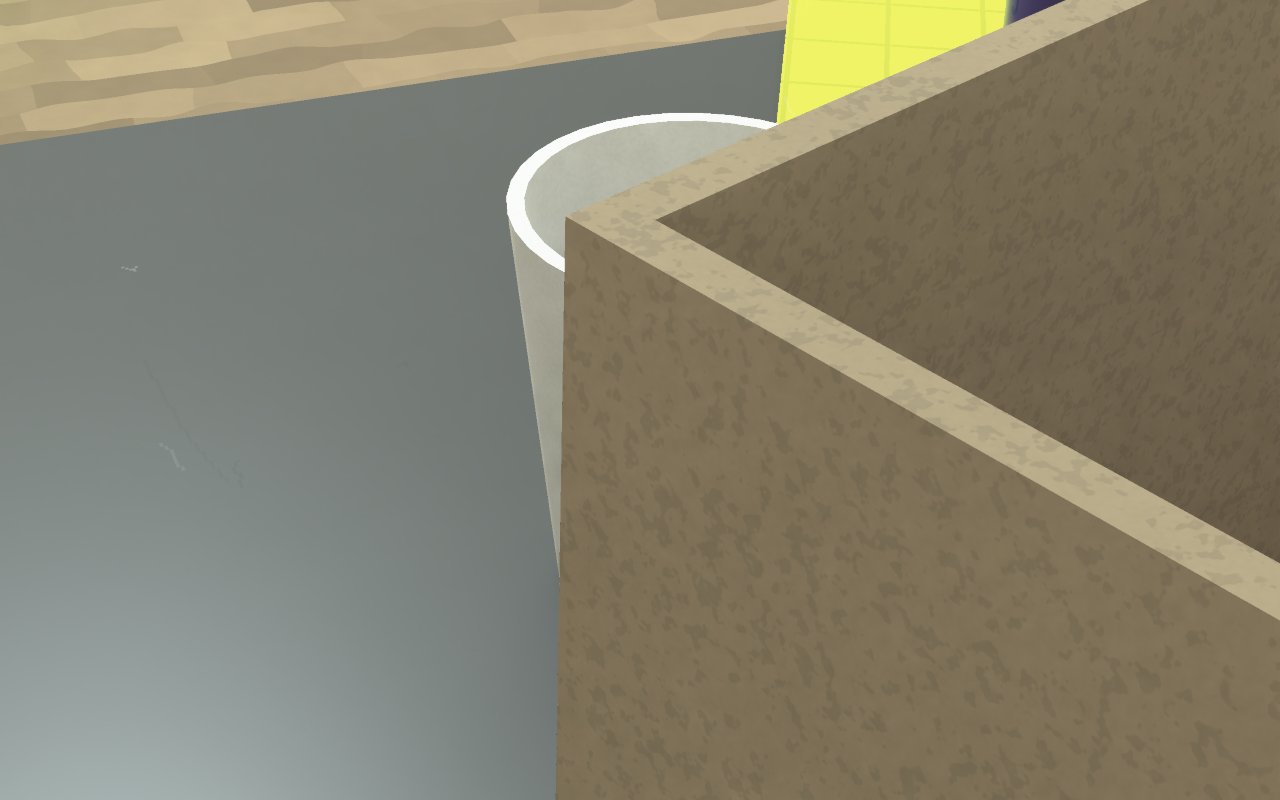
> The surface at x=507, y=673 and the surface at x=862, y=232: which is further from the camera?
surface at x=507, y=673
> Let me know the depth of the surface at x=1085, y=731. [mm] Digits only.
213
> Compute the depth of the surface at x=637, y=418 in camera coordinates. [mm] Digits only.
244
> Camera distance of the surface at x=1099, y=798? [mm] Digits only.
215
